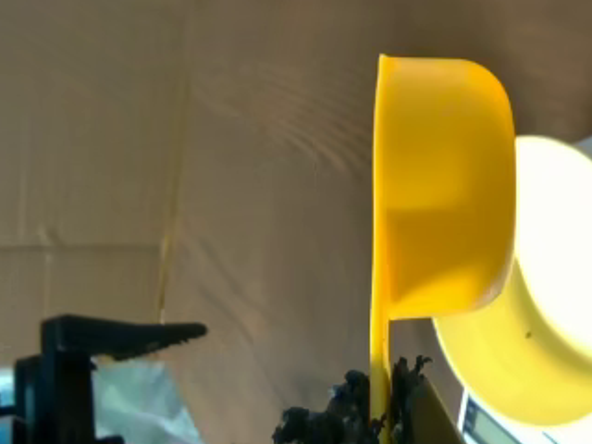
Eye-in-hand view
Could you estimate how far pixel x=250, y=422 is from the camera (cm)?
about 69.9 cm
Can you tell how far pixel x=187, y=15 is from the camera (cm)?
about 91.8 cm
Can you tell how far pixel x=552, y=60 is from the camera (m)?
about 0.326 m
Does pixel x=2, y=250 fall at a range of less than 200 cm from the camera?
yes
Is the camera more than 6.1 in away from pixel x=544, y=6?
yes
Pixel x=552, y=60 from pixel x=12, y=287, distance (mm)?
about 873 mm
